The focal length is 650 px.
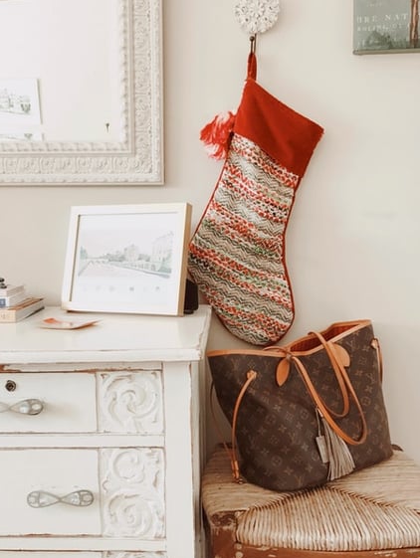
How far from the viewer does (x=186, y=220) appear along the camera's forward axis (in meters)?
1.52

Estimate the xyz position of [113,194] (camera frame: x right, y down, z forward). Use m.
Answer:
(-0.25, -0.22, 1.70)

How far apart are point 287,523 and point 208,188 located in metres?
0.84

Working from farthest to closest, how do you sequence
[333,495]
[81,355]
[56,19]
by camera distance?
[56,19], [333,495], [81,355]

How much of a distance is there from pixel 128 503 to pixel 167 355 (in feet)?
1.01

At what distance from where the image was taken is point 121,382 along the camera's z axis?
1200mm

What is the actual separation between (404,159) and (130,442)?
3.27ft

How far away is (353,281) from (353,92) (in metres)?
0.48

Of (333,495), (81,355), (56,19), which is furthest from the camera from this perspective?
(56,19)

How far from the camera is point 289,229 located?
5.60 ft

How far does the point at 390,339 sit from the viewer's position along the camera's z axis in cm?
172

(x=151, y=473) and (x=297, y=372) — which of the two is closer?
(x=151, y=473)

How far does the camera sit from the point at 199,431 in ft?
4.83

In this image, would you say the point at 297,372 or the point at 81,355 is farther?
the point at 297,372

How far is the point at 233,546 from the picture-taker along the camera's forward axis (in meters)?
1.27

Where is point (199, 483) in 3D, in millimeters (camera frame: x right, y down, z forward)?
(-23, 451, 1434)

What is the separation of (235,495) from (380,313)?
639mm

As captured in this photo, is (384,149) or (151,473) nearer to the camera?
(151,473)

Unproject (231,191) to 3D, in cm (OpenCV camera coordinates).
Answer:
(5, -22, 164)

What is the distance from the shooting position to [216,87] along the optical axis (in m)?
1.67

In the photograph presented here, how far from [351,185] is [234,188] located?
0.31 meters

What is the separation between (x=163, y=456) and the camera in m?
1.21

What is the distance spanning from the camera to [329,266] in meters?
1.71
